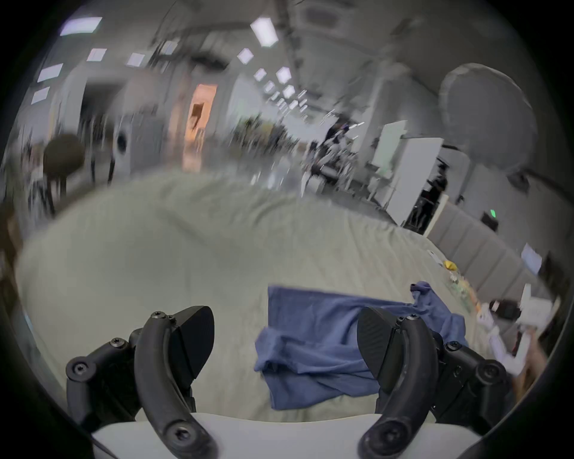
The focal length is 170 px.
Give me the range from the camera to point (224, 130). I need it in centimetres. 567.2 cm.
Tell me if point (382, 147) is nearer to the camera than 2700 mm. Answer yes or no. No.
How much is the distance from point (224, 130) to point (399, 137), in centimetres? 601.1 cm.
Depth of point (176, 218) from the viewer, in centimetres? 47.2 cm.
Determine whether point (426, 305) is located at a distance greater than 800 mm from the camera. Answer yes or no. No.
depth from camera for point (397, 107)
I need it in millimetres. 4155 mm.
